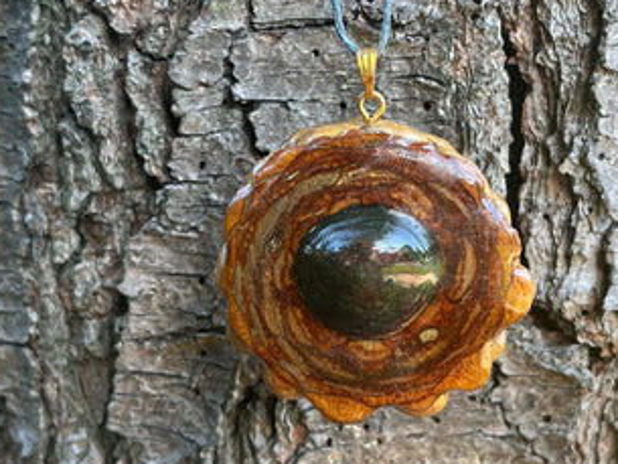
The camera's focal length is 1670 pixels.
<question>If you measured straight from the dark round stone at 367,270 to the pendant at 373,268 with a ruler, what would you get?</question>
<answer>0.1 centimetres.</answer>
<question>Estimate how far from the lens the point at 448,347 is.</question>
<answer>23.6 centimetres.</answer>
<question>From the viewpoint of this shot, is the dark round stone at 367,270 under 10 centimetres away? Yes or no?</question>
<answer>No.</answer>
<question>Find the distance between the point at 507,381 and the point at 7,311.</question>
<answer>8.0 centimetres.</answer>
